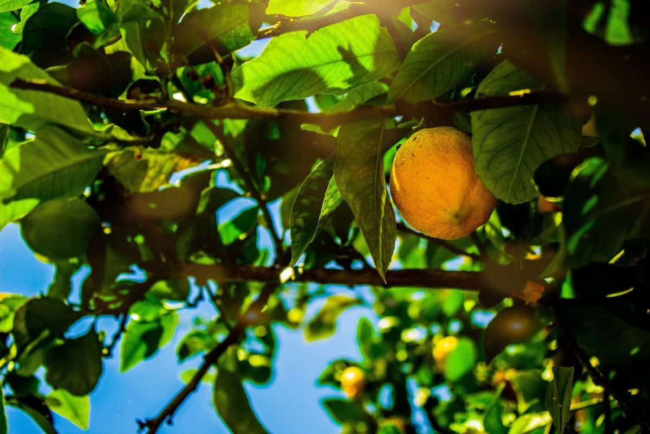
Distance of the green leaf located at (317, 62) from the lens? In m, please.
Somewhere near 0.527 meters.

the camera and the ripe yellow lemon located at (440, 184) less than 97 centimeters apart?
yes

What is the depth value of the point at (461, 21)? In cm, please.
Approximately 48.4 centimeters.

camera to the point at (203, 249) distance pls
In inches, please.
Estimated at 30.0 inches.

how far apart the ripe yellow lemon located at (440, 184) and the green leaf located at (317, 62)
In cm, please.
About 10.8 centimeters, straight-line.

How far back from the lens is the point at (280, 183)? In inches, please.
Estimated at 29.5 inches.

